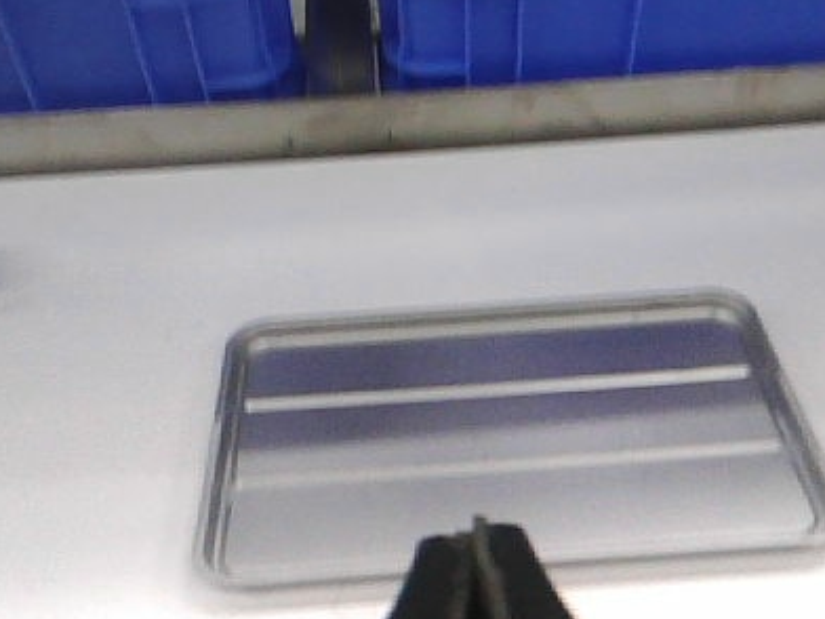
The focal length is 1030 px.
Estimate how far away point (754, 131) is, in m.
0.60
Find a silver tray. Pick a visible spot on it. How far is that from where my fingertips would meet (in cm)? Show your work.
Where the fingertips would meet: at (480, 610), depth ≈ 11.7 cm
Silver tray: at (621, 428), depth ≈ 42.2 cm
Ahead = object depth − fingertip depth = 42.2 − 11.7 = 30.5 cm
Right of the fingertips ≈ 6.5 cm
Down from the fingertips ≈ 1.0 cm
Straight-line distance = √(ahead² + right² + down²) = √(30.5² + 6.5² + 1.0²) = 31.2 cm
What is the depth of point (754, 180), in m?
0.56
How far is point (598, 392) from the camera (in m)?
0.44
